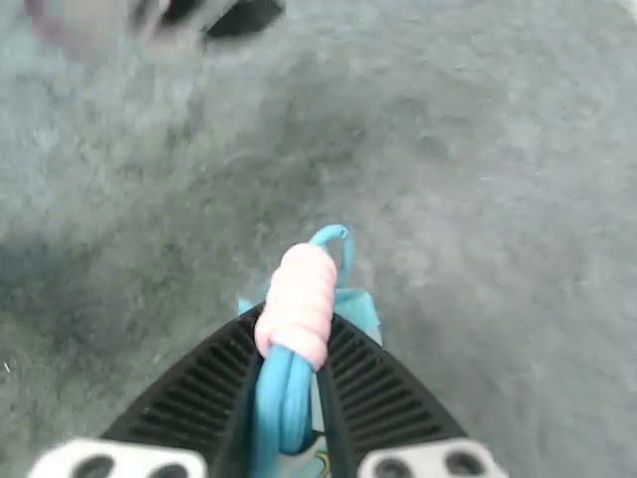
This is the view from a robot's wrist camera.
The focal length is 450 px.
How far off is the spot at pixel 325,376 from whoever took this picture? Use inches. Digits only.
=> 4.1
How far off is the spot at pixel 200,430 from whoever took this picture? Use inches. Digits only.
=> 3.3
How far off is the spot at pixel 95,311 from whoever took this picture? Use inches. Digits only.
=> 10.0
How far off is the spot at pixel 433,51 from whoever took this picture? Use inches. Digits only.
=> 13.0
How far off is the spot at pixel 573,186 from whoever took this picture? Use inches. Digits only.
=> 13.0
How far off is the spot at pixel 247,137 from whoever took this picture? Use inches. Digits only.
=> 11.3
